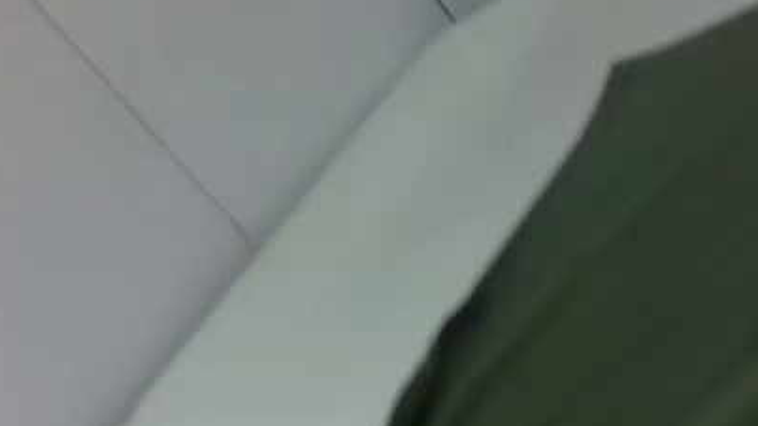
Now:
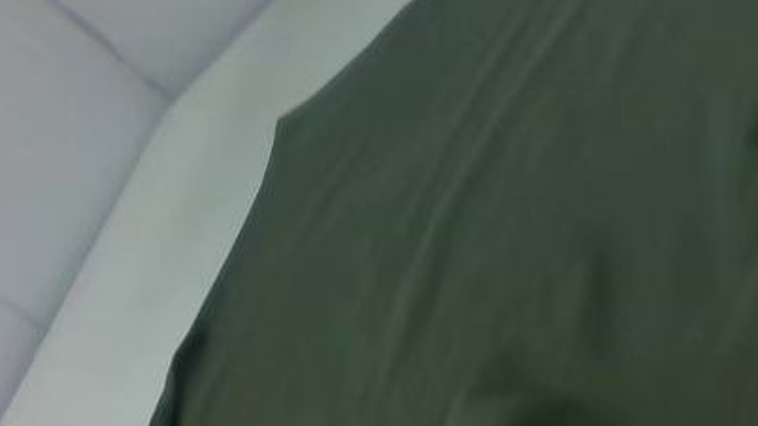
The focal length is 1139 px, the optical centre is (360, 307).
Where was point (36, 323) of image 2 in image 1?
[250, 240]
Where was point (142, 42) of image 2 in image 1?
out of view
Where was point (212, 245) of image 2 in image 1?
[476, 241]
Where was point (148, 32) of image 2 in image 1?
out of view
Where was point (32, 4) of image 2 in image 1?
out of view
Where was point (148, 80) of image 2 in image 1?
out of view
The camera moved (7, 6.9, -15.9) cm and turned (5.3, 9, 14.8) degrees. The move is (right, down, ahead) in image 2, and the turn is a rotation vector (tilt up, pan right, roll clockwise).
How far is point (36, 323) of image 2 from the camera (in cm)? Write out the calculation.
Same point in image 1: (250, 240)
Lens distortion: small
Corrected for the turn = (250, 240) rotated by (-5.3, -9, -14.8) degrees = (67, 399)
Parallax in y = 399 - 323 = 76 px
Pixels from centre = 399 - 307 = 92 px
Depth = (focal length * move down - pixels from centre * move ahead) / parallax = (1139 * 6.9 - 92 * (-15.9)) / 76 = (7859.1 - (-1462.8)) / 76 = 9321.9 / 76 = 122.7 cm
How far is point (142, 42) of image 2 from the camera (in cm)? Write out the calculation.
Same point in image 1: out of view, so can't triangulate
Depth ≈ 138.9 cm
